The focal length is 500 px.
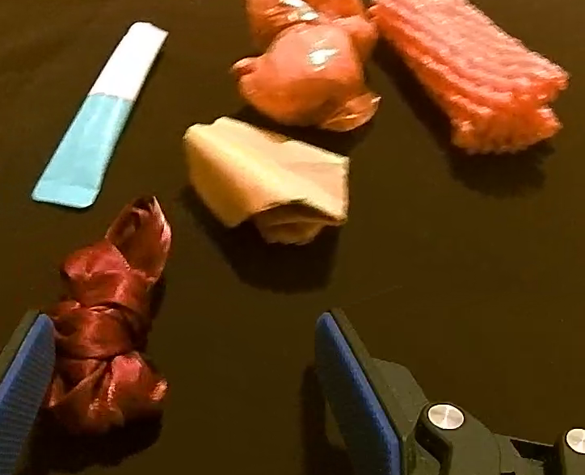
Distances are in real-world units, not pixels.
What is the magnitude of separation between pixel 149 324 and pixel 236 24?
6.21 inches

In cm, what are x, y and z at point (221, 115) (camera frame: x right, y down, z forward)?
(-2.6, -4.6, 18.4)

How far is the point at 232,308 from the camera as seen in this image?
141 mm

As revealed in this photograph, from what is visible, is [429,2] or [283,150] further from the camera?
[429,2]

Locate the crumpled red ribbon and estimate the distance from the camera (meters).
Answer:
[108,320], 0.113 meters

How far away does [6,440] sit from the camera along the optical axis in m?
0.074

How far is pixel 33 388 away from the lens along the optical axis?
9.2 cm

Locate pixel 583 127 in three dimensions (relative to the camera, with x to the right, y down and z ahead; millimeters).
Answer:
(134, -45, 193)

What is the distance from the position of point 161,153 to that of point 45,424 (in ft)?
0.333

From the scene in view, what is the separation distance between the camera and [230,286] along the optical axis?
0.145 m

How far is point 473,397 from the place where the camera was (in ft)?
0.422

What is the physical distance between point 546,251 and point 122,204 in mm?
146

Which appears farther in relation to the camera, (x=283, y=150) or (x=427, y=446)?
(x=283, y=150)

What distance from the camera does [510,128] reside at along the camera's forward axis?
167mm

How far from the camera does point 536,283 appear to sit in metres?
0.149

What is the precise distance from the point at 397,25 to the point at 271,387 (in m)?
0.151

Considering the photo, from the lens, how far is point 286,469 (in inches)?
4.59

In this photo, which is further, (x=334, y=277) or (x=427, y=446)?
(x=334, y=277)
